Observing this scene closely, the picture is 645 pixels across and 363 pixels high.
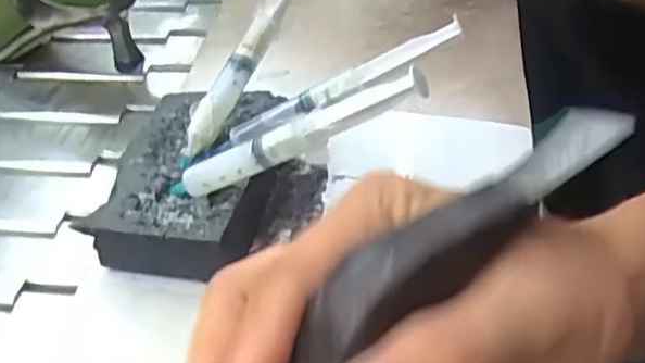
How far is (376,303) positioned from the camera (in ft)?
0.528

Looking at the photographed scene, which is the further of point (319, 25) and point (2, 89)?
point (2, 89)

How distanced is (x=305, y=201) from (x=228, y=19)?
248 mm

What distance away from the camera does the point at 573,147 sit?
0.200 m

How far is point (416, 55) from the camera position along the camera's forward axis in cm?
35.2

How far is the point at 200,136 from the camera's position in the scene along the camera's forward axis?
38.5 centimetres

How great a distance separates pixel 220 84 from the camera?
392 mm

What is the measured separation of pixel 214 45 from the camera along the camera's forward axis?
22.15 inches

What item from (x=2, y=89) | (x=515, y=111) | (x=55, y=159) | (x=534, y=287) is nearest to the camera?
(x=534, y=287)

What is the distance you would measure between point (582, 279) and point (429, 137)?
29.6 cm

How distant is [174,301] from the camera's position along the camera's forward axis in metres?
0.356

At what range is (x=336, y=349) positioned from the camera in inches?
6.42

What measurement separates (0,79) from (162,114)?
0.309 meters

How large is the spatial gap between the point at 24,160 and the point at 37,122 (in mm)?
57

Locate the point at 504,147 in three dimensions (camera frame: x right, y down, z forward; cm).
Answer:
(12.4, -2.3, 46.1)

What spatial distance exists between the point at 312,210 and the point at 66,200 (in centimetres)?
21.1

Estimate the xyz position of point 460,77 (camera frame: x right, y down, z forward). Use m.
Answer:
(0.100, -0.075, 0.491)

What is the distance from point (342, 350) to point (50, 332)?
0.308 m

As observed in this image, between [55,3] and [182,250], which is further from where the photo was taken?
[55,3]

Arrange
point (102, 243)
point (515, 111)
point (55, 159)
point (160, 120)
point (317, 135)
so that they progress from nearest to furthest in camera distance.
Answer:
point (317, 135) → point (102, 243) → point (160, 120) → point (515, 111) → point (55, 159)

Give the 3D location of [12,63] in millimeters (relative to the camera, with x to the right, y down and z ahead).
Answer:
(-296, -112, 658)

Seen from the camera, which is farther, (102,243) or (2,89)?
(2,89)

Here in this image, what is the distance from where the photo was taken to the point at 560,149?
0.662ft
